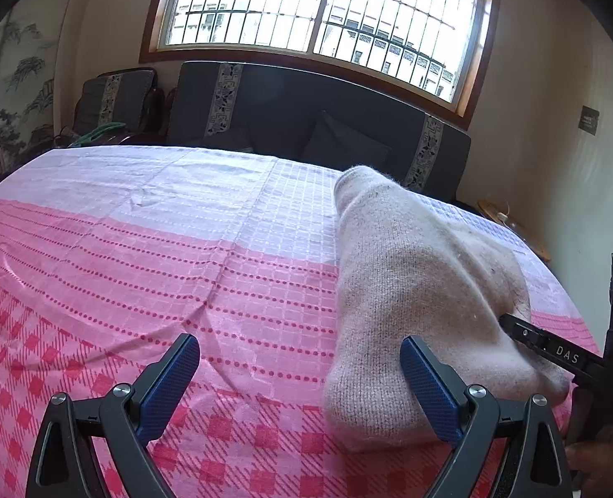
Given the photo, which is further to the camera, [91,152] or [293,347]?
[91,152]

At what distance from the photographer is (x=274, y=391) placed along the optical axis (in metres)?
0.128

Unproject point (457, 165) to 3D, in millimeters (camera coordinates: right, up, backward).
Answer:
(797, 452, -1132)

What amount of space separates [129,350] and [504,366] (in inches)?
9.13

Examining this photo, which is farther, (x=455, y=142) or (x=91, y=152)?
(x=455, y=142)

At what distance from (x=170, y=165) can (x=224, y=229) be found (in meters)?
0.197

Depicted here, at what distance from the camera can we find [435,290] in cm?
13.0

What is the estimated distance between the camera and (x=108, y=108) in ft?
2.983

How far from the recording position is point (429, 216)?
187 mm

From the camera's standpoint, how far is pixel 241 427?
4.15 inches

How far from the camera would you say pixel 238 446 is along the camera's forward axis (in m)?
0.097

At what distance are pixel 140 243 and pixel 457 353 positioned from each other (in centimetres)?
25.0

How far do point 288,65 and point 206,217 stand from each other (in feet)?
3.960

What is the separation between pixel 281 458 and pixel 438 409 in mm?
83

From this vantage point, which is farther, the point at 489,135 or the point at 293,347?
the point at 489,135

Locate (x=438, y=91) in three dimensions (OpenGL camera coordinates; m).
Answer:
(0.842, 1.011, -1.245)

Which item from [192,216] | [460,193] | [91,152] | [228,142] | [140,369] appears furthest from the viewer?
[460,193]

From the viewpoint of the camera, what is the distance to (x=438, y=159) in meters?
1.119

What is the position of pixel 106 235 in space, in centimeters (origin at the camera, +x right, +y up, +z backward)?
(-18.8, 1.5, -18.7)

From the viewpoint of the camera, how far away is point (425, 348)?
0.093 meters

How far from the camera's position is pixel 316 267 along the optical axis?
22.7 cm

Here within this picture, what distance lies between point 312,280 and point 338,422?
13.1cm

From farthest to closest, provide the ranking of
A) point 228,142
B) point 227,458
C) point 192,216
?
point 228,142, point 192,216, point 227,458
